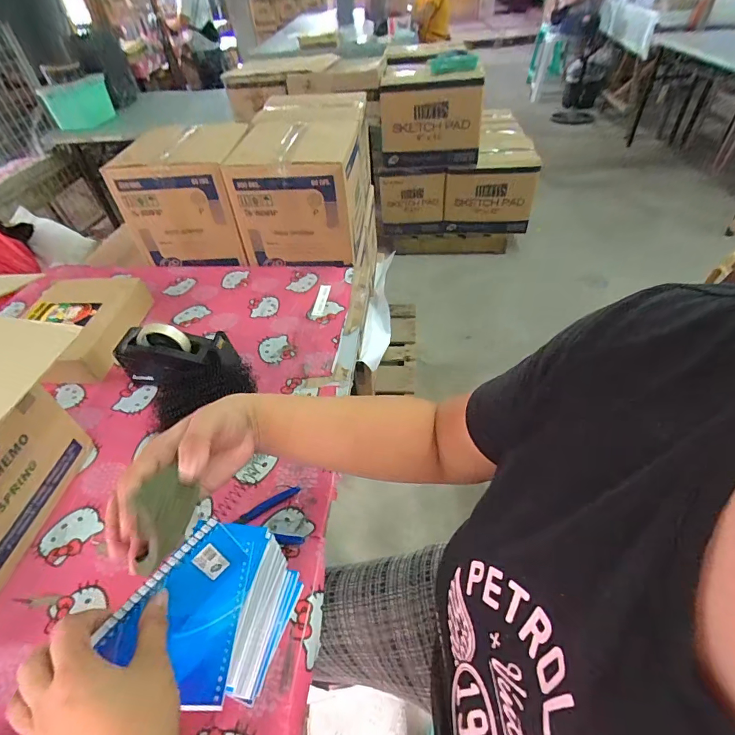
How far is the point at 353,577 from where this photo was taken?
0.562 metres

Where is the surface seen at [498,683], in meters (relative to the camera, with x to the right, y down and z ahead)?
(0.080, 0.192, 0.247)

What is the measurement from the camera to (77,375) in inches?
31.23

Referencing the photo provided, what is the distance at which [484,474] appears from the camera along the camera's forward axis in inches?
15.79

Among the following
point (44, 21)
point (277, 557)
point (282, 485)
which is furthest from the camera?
point (44, 21)

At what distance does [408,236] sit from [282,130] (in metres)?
1.183

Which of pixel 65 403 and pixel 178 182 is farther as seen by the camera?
pixel 178 182

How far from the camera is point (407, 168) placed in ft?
6.356

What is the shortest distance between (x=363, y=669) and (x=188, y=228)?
969mm

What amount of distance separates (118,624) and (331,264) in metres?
0.874

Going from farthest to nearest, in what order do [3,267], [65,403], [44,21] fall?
[44,21]
[3,267]
[65,403]

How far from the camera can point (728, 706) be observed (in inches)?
6.08

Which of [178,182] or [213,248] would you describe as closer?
[178,182]

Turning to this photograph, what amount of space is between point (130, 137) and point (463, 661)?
262.0 cm

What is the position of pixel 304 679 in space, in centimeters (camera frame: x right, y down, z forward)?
(-7.3, 35.9, 46.9)

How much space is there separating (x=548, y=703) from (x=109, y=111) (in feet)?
9.265

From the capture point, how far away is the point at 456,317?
1.918m

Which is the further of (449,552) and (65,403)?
(65,403)

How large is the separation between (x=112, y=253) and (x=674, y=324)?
1.185 m

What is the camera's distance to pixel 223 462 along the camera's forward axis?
1.240 ft

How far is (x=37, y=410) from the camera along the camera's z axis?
1.926 ft

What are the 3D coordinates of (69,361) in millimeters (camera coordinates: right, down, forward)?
(-566, -11, 771)

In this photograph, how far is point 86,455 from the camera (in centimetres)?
67.6
